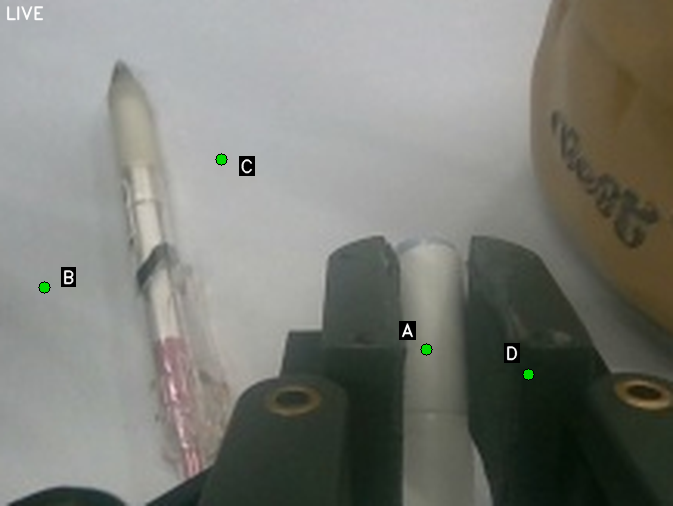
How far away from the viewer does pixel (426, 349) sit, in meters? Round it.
0.10
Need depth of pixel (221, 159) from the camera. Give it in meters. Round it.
0.20
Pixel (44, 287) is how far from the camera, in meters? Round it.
0.18
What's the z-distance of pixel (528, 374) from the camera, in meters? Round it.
0.07
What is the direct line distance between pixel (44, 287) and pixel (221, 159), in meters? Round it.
0.06
